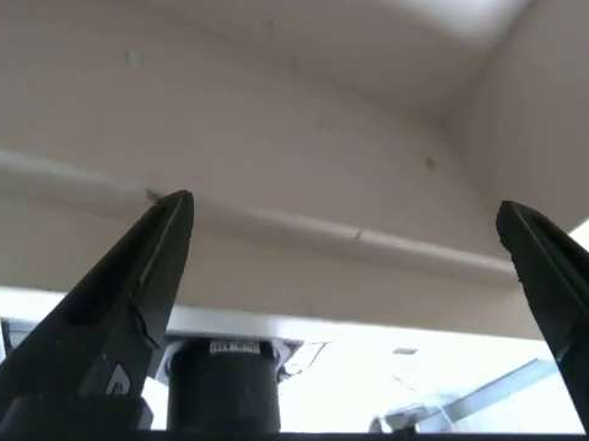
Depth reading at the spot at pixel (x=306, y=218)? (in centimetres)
17 cm
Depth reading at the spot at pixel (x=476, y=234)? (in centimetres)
22 cm
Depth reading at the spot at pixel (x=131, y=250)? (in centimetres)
9 cm
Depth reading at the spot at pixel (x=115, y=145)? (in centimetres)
15 cm
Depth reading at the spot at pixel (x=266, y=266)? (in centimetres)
16 cm
